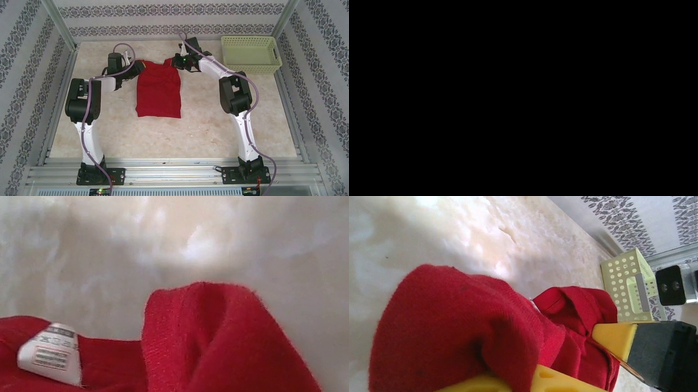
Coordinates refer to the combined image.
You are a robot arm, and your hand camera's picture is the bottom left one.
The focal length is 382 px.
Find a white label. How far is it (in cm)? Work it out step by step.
Pixel: (51, 353)
Opposite edges: (26, 341), (79, 359)
Size in the image = √((79 - 26)² + (359 - 341)²) = 56 px
Real size ≈ 2.2 cm
Distance from the camera = focal length × real size / size in the image = 382 × 2.2 / 56 = 15.0 cm
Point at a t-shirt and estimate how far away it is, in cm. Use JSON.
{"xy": [227, 371], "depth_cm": 7.8}
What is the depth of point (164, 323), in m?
0.107
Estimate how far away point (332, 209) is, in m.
0.141
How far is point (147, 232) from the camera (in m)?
0.198
